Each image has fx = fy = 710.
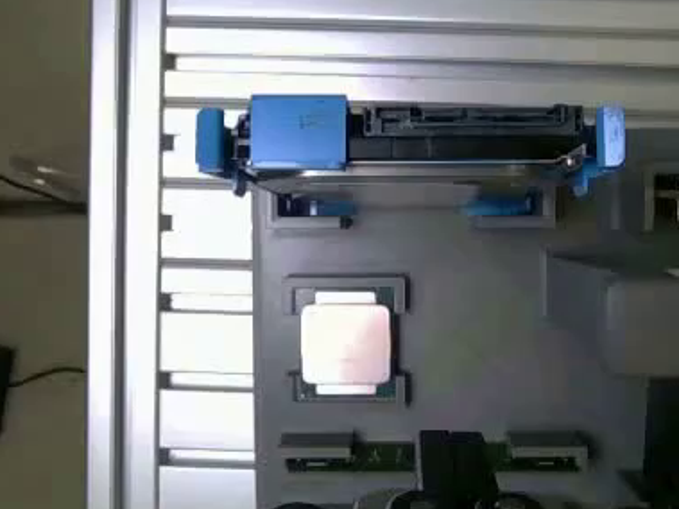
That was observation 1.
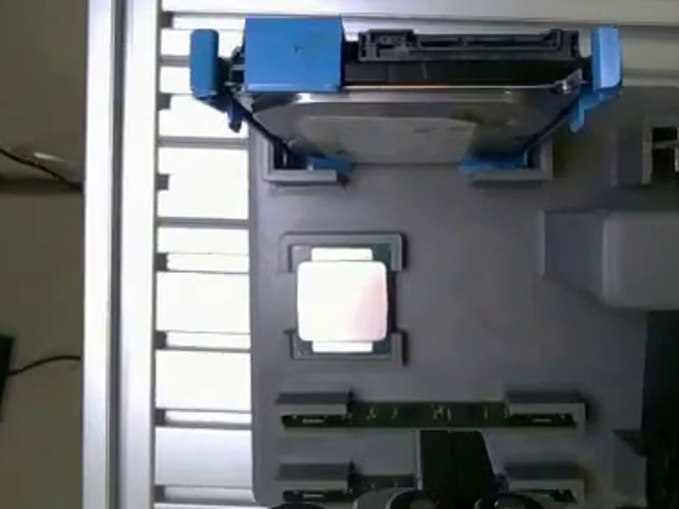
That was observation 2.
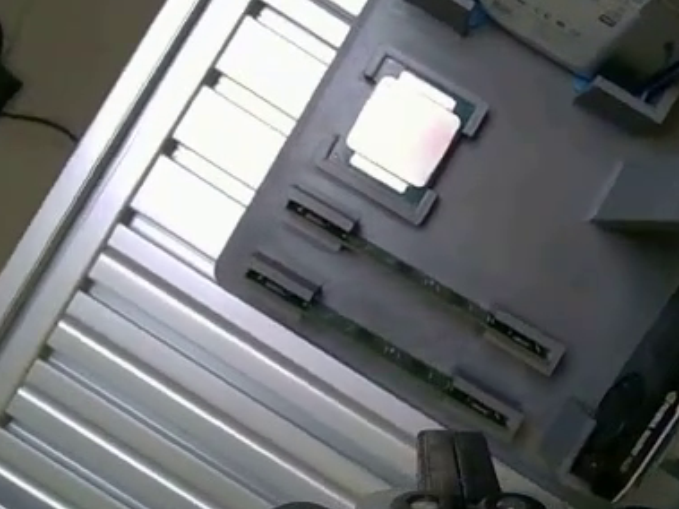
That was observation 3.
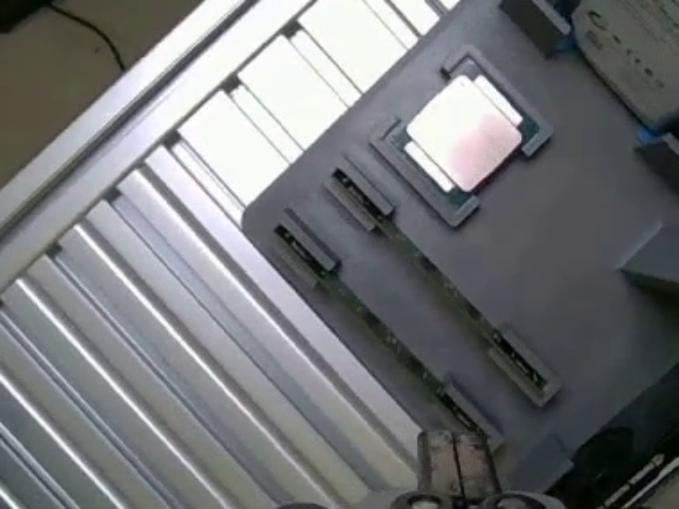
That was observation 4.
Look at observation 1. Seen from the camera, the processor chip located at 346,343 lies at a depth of 33.3 cm.
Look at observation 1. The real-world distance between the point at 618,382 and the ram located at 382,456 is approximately 12.1 cm.
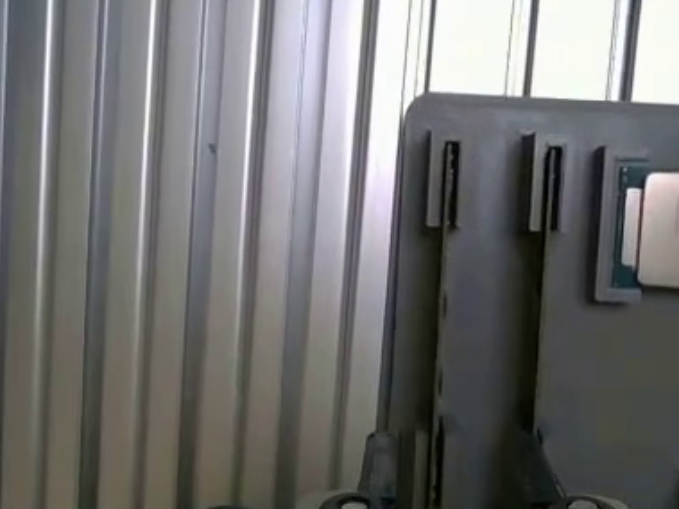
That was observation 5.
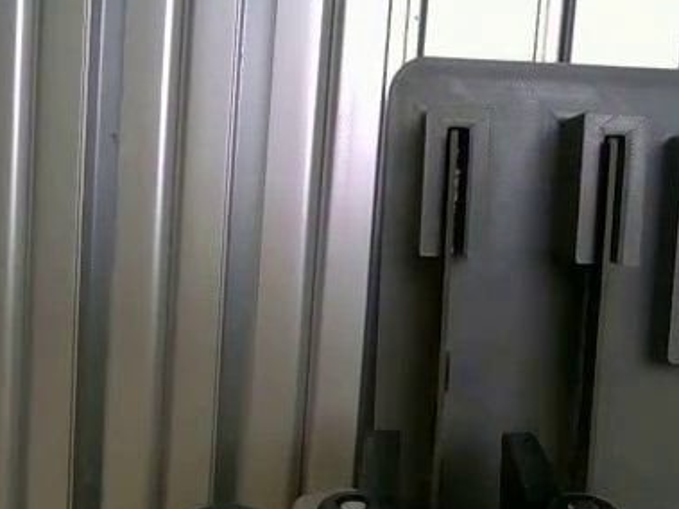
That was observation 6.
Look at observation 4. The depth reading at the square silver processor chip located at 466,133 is 31.6 cm.
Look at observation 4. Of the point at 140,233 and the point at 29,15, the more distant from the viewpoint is the point at 29,15.
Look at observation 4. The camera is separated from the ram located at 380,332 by 33.6 cm.
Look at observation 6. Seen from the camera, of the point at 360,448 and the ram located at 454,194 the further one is the point at 360,448.
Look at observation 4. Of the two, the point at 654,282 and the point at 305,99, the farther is the point at 305,99.
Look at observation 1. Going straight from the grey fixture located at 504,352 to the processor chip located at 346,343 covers 7.7 cm.
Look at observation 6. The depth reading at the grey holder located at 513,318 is 18.4 cm.
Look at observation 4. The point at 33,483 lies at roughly 36.4 cm from the camera.
